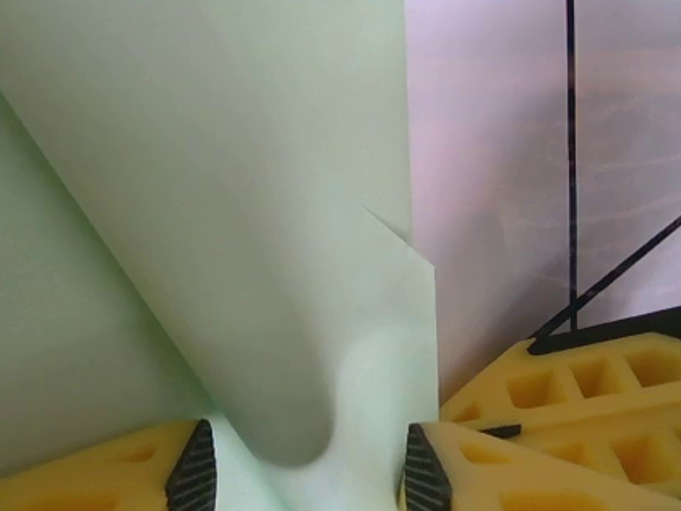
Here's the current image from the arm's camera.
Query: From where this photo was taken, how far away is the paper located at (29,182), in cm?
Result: Close to 7.2 cm.
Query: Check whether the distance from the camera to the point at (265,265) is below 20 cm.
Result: Yes
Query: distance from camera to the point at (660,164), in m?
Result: It's 0.212 m away.
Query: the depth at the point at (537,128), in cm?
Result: It's about 15.2 cm away.
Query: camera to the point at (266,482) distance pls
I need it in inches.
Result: Maybe 4.3 in.
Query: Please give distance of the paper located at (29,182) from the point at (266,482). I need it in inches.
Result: It's about 2.5 in.
